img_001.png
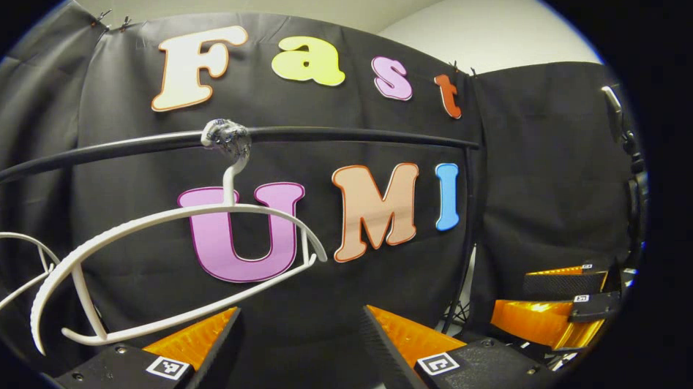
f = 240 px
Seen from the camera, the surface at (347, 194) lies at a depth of 60.9 centimeters.
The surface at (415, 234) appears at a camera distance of 74.8 centimeters.
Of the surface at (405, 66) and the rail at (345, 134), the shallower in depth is the rail at (345, 134).
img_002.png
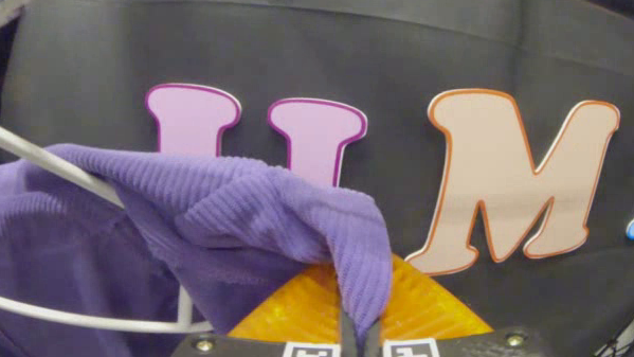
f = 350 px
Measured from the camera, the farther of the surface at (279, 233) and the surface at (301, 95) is the surface at (301, 95).
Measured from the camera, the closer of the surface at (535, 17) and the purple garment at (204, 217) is the purple garment at (204, 217).
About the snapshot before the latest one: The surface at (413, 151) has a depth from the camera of 74.0 centimeters.
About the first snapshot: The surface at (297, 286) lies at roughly 56.2 centimeters from the camera.
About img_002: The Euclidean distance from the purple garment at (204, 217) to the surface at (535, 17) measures 50.7 centimeters.
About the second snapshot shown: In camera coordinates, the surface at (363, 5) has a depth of 36.9 centimeters.
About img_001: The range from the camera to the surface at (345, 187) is 60.4 centimeters.
